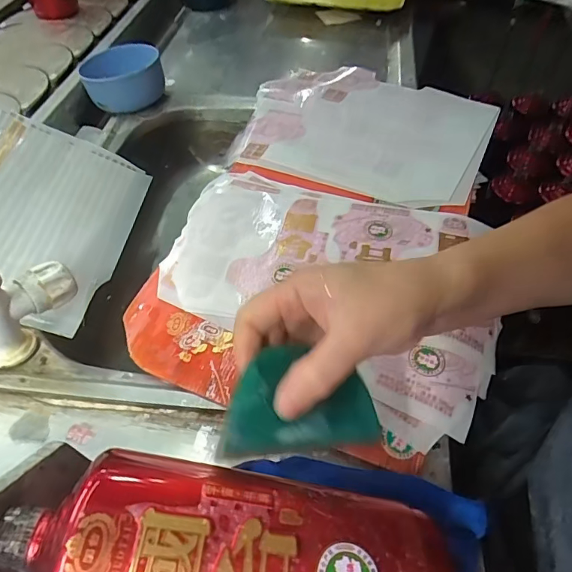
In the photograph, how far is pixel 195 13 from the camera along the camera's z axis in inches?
27.17

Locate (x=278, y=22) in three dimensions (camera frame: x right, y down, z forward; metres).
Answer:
(-0.011, -0.410, 0.677)

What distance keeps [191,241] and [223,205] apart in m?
0.058

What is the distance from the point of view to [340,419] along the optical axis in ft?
0.818

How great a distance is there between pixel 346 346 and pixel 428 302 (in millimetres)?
57

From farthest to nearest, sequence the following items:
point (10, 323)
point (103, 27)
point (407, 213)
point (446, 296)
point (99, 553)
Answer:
point (103, 27) > point (407, 213) > point (10, 323) > point (446, 296) > point (99, 553)

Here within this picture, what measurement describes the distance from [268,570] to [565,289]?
27.7cm

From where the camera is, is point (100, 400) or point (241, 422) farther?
point (100, 400)

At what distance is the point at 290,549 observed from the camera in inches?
7.11

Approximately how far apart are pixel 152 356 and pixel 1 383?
0.121 meters

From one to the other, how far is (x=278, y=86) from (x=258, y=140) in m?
0.119

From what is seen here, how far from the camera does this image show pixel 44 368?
36.2cm

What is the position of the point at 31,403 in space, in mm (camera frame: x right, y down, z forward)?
(-203, 94, 347)

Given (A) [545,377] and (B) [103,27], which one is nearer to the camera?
(A) [545,377]

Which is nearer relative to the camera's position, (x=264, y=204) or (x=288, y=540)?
(x=288, y=540)

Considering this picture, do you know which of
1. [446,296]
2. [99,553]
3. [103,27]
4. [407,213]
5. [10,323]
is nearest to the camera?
[99,553]

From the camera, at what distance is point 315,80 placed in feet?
1.947

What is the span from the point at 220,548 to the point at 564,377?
1.375 ft

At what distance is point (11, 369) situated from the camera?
1.172 ft

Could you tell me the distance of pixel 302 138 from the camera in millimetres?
521

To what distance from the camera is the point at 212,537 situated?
0.176m

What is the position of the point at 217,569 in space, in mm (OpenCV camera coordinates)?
(-27, 111, 170)

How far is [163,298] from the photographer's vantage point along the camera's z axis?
0.392m
